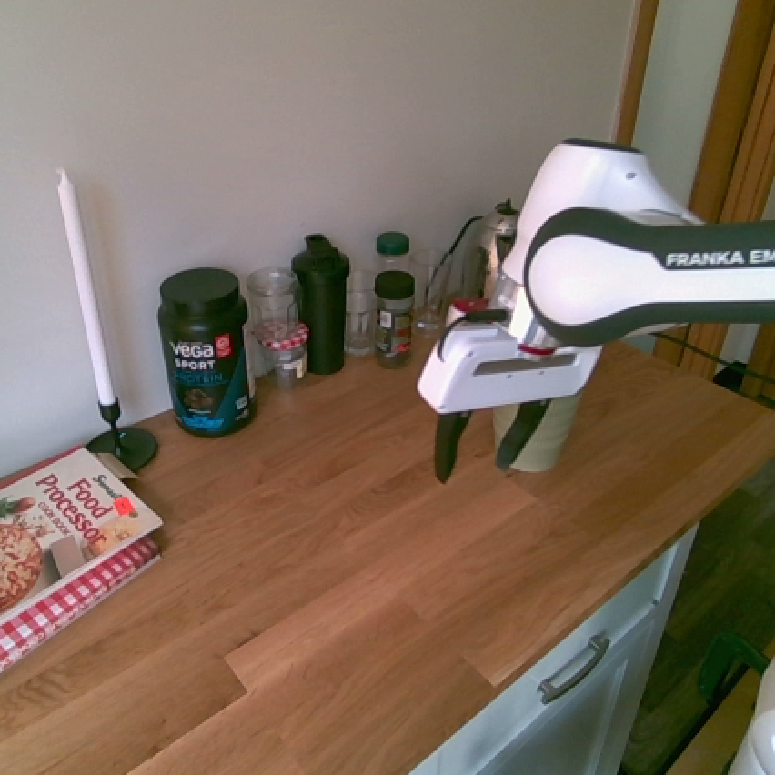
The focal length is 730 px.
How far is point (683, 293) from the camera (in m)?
0.456
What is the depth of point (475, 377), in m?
0.655
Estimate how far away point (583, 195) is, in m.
0.589
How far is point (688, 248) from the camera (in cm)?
45.0
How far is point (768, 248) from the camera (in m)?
0.420
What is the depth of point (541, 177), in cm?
61.9
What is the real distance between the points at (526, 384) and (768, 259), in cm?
29.9
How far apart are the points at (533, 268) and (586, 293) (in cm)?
4.4
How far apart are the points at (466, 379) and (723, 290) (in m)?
0.248
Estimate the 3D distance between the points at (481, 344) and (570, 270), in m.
0.152
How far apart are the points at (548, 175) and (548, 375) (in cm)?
20.1
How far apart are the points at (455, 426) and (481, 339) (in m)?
0.099
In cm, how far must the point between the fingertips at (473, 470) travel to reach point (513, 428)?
6.1
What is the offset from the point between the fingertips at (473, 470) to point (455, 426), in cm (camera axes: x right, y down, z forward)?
-3.1, -5.4, -6.9
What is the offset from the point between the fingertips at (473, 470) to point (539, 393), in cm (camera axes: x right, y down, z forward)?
5.5, -8.3, -4.5
